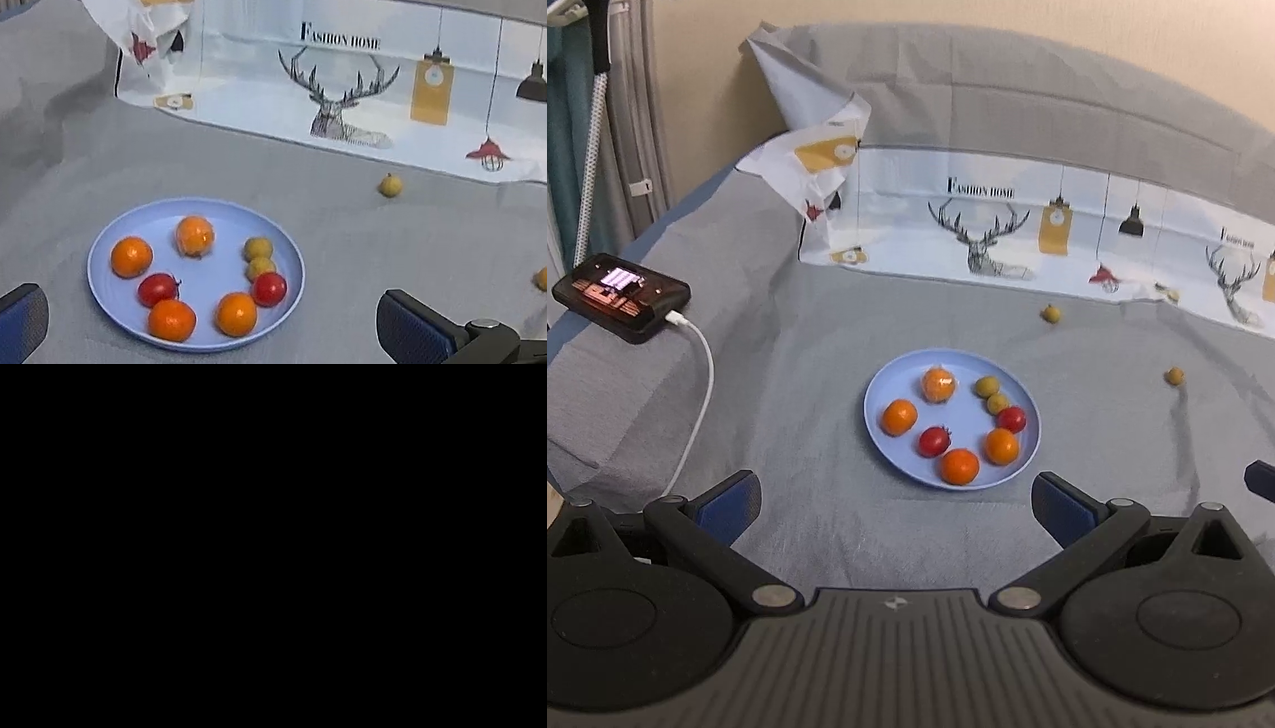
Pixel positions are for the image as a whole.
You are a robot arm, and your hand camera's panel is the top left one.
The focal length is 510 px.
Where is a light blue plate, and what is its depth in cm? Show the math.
Pixel: (99, 258)
Opposite edges: (90, 250), (301, 299)
Apparent size = sqrt((301 - 90)**2 + (299 - 250)**2) = 217 px
Real size ~ 19.6 cm
Depth = focal length * real size / apparent size = 510 * 19.6 / 217 = 46.1 cm
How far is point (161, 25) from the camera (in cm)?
77.8
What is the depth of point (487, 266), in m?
0.479
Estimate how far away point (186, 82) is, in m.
0.822
